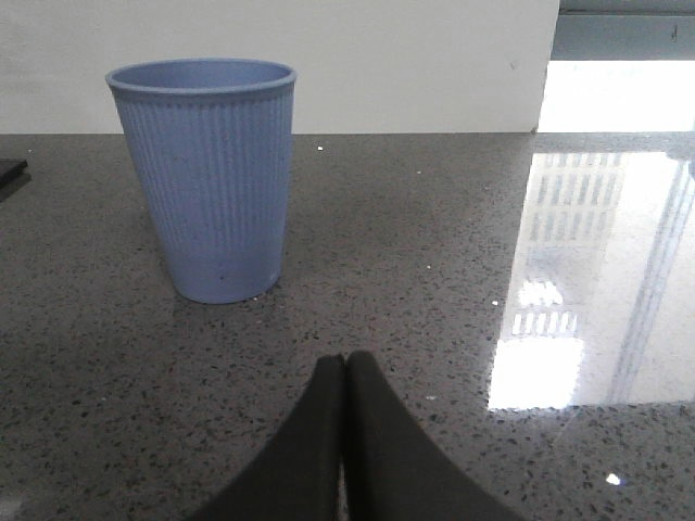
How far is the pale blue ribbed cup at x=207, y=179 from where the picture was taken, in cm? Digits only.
22.6
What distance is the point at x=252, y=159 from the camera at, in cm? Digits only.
22.8
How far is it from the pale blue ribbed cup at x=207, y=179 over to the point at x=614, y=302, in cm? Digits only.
21.0
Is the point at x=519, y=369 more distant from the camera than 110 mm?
Yep.
